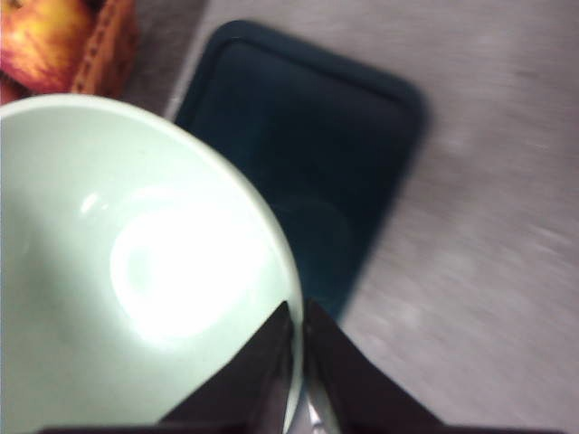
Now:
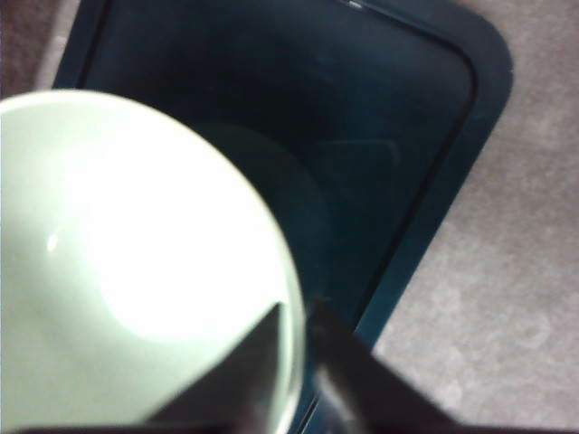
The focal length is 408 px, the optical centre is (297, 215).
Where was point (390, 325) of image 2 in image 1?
[369, 269]
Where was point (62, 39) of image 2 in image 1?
[176, 99]
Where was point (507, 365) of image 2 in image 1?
[445, 294]
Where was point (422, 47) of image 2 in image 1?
[382, 100]
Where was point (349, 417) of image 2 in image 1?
on the gripper
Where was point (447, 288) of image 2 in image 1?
[404, 244]
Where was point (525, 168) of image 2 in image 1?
[446, 168]
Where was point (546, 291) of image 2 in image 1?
[466, 244]
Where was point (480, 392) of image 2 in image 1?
[429, 314]
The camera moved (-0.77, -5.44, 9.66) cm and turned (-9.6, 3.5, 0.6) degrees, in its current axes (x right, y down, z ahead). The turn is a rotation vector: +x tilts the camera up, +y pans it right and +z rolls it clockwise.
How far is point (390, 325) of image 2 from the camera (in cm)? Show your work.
In image 1: (369, 269)
Lens distortion: small
Without the rotation = (369, 269) rotated by (9.6, -3.5, -0.6) degrees = (343, 200)
Shift in y = 200 - 325 = -125 px
Pixels from centre = 200 - 215 = -15 px
Depth = (focal length × move down - pixels from centre × move ahead) / shift = (408 × (-5.44) - (-15) × 9.66) / (-125) = (-2219.52 - (-144.9)) / (-125) = -2074.62 / (-125) = 16.6 cm
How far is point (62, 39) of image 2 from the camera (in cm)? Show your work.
In image 1: (176, 99)
Lens distortion: small
Without the rotation = (176, 99) rotated by (9.6, -3.5, -0.6) degrees = (138, 19)
Shift in x = 138 - 62 = 76 px
Pixels from centre = 138 - 297 = -159 px
Depth = (focal length × move right - pixels from centre × move ahead) / shift = (408 × (-0.77) - (-159) × 9.66) / 76 = (-314.16 - (-1535.94)) / 76 = 1221.78 / 76 = 16.1 cm
